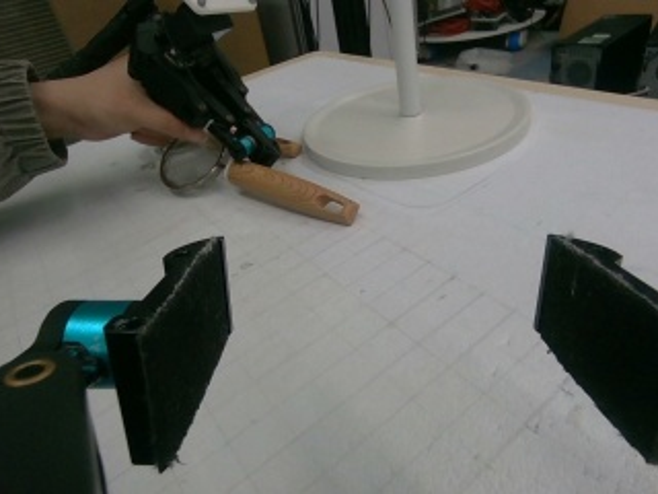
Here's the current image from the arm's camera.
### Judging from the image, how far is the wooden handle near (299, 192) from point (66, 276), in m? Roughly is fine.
approx 0.18 meters

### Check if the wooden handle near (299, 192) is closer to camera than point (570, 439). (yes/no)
no

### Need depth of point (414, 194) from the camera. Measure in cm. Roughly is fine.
Around 32 centimeters.

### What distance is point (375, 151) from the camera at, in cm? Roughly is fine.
The depth is 37 centimeters.

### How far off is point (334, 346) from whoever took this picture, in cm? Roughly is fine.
The depth is 22 centimeters.

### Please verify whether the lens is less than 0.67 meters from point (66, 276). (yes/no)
yes

